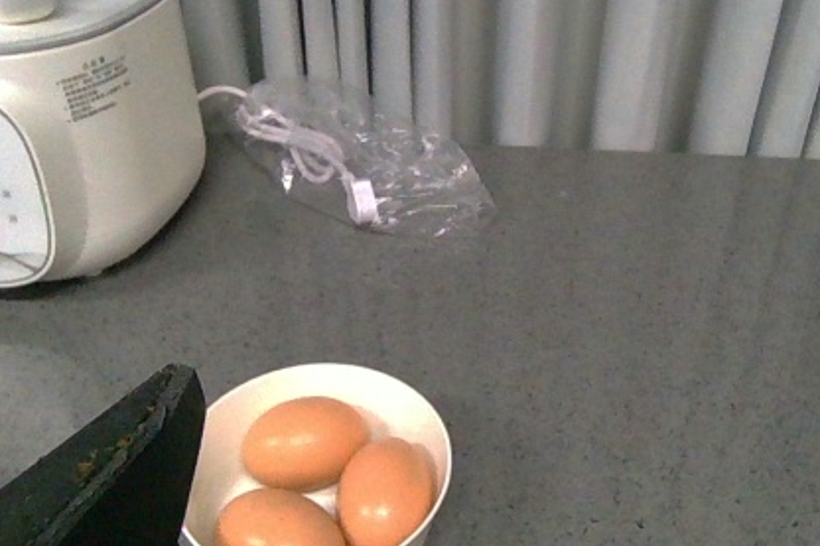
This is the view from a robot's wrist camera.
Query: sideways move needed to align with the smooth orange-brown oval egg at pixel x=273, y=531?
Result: Best guess: 7.6 centimeters left.
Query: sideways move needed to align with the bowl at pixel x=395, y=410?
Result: Best guess: 3.1 centimeters left.
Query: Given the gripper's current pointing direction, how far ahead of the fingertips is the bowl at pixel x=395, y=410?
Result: 20.4 centimeters.
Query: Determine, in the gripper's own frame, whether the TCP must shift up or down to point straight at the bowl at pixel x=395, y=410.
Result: You'd move down.
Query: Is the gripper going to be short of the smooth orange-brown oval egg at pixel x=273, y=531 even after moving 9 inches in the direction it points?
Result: No.
